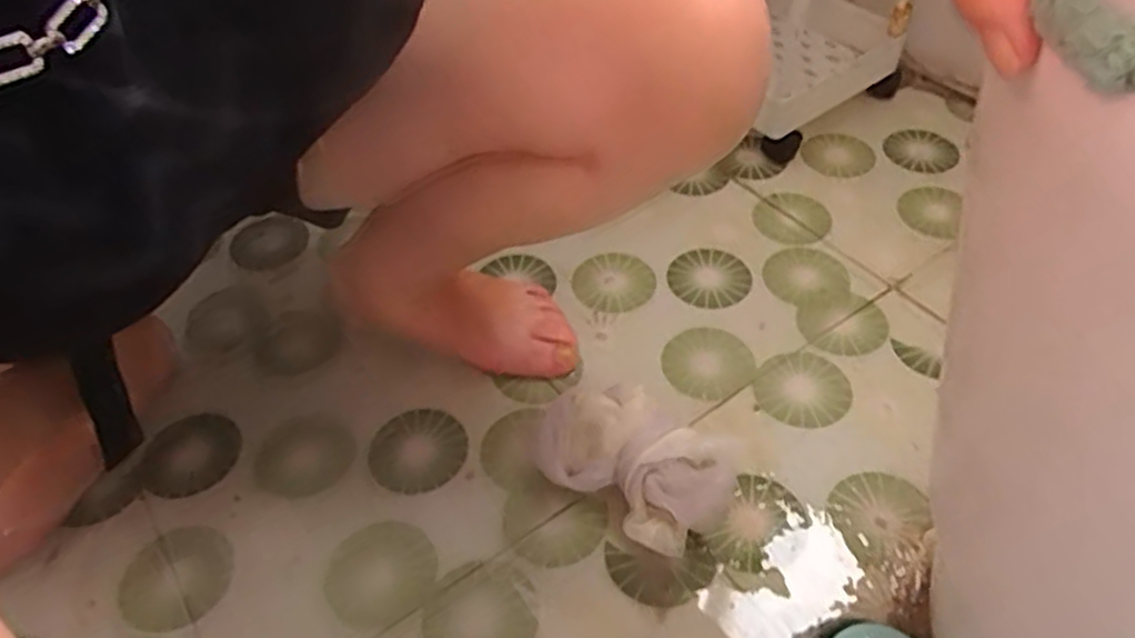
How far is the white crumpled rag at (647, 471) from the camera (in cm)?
55.3
